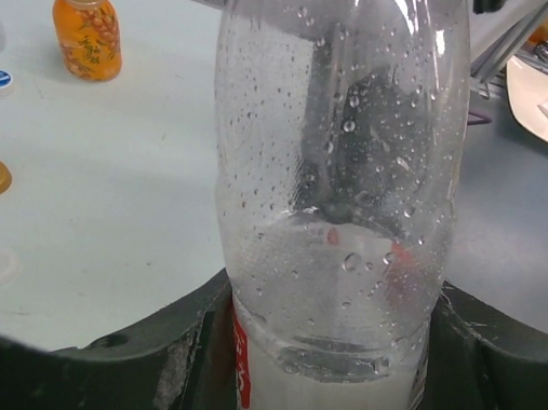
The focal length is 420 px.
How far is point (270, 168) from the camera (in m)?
0.077
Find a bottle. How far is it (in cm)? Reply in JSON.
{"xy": [85, 21], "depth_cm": 44.5}
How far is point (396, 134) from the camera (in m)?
0.073
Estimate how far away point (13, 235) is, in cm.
39.0
